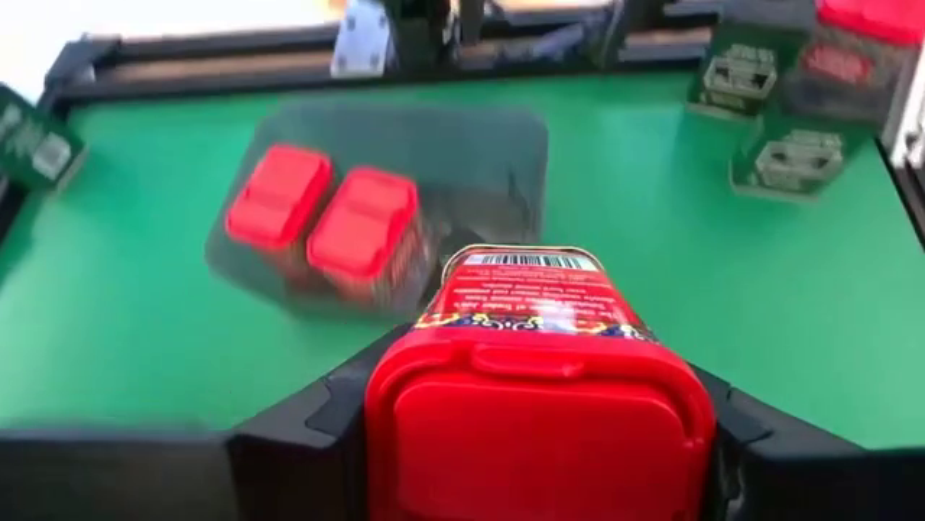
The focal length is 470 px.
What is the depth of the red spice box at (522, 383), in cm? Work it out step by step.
Physical size ≈ 4.5 cm
Endpoints: (369, 383), (700, 383)
Size in pixels = 700 - 369 = 331 px
Depth = focal length · physical size / size in pixels = 470 · 4.5 / 331 = 6.4 cm
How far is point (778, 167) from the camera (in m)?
0.320
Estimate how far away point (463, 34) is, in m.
0.402
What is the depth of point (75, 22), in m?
0.509
